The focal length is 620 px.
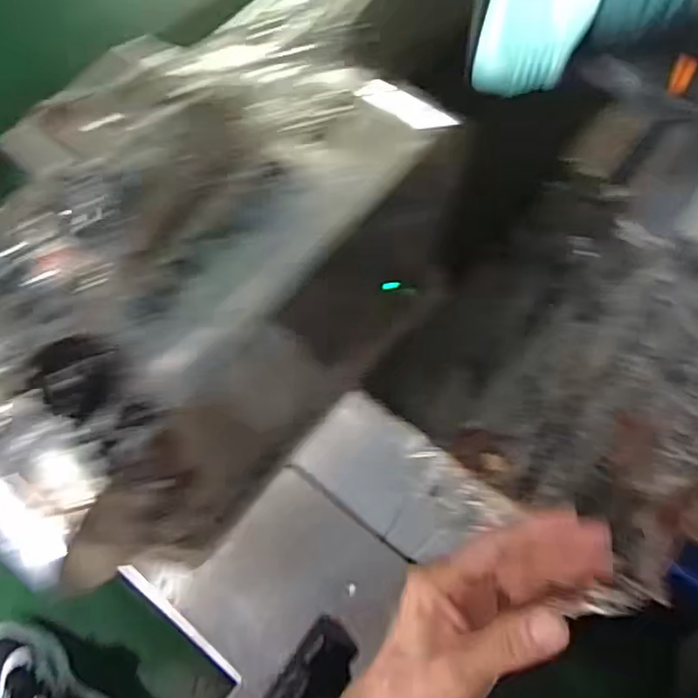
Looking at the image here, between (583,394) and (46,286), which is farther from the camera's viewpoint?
(583,394)

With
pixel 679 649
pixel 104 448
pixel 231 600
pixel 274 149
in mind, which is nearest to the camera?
pixel 104 448

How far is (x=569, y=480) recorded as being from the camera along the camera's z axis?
1.460 ft

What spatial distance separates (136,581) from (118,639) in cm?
7.3

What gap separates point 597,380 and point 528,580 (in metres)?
0.17

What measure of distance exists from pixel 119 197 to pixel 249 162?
6.0 centimetres

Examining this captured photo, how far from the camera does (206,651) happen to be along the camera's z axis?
0.76 metres

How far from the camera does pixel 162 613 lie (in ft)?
2.51

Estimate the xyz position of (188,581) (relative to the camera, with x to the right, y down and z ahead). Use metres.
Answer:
(-0.207, 0.299, 0.783)

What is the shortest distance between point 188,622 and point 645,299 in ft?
2.11

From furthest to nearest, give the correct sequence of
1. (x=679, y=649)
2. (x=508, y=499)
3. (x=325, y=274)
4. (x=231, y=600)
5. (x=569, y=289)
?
1. (x=679, y=649)
2. (x=231, y=600)
3. (x=569, y=289)
4. (x=508, y=499)
5. (x=325, y=274)

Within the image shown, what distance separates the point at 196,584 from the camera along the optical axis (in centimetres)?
78.3

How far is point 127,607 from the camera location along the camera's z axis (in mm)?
761

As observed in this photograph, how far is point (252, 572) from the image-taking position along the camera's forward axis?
0.79 metres

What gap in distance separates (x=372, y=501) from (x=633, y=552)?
16.99 inches

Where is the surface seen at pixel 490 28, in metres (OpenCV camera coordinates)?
(0.047, -0.108, 0.210)

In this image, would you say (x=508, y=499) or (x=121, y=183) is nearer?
(x=121, y=183)

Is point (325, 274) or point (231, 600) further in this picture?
point (231, 600)

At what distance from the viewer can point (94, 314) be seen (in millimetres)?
230

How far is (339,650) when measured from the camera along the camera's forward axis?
407 mm

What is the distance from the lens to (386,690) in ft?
1.12

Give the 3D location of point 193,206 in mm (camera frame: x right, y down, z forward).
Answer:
(-63, -57, 246)

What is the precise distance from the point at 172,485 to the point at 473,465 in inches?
9.78
